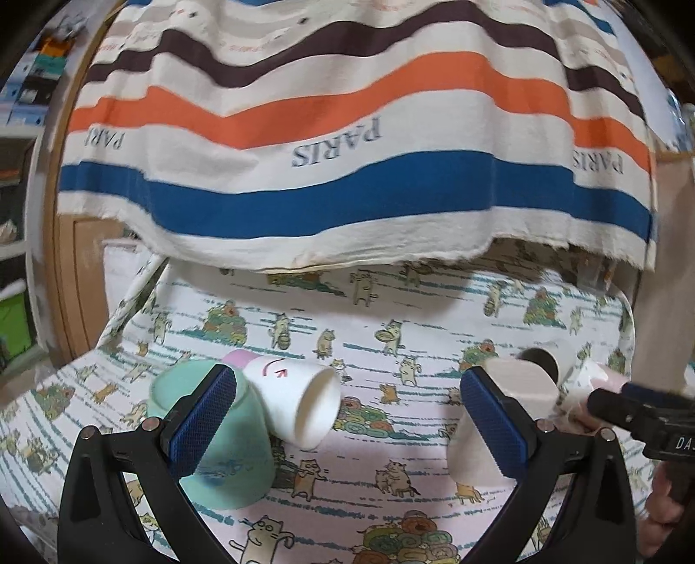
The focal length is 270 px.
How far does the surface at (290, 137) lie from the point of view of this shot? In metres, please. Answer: About 0.307 m.
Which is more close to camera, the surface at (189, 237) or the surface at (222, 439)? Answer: The surface at (222, 439).
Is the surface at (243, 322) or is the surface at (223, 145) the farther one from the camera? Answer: The surface at (243, 322).
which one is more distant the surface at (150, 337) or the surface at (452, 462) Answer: The surface at (150, 337).
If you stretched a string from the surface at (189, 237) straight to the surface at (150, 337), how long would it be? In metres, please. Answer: About 0.198 m.
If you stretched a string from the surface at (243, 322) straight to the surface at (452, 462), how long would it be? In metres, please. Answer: About 0.325 m.
